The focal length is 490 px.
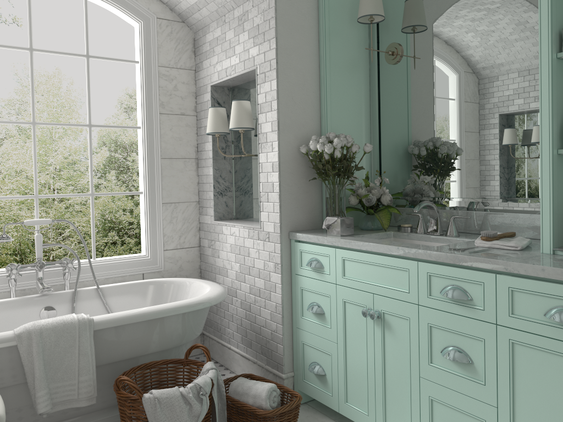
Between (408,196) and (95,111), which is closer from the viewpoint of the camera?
(408,196)

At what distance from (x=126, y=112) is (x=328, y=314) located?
706 cm

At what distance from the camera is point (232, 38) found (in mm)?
3605

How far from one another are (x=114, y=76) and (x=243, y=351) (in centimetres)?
666

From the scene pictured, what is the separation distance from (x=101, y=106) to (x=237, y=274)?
6.12m

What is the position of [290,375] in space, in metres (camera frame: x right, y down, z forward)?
(0.06, 1.22, 3.21)

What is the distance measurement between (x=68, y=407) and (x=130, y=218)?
667cm

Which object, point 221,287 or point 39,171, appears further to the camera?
point 39,171

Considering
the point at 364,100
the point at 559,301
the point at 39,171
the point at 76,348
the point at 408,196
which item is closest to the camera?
the point at 559,301

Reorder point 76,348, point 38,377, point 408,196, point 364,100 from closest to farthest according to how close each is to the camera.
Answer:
point 38,377, point 76,348, point 408,196, point 364,100

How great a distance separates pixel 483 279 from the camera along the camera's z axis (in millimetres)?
2065

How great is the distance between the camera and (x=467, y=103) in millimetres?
2909

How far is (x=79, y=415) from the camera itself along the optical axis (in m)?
2.78

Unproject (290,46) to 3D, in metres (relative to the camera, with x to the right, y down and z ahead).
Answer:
(0.06, -0.95, 3.20)

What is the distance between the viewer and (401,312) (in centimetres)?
244

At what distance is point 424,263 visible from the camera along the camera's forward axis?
2.32 m

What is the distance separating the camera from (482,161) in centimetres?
284

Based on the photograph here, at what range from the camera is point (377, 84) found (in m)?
3.48

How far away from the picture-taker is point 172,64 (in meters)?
4.01

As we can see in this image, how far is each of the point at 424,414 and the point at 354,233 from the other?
43.3 inches

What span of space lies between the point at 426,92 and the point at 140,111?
2.19 m

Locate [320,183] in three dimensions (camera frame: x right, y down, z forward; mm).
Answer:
(267, -50, 3360)
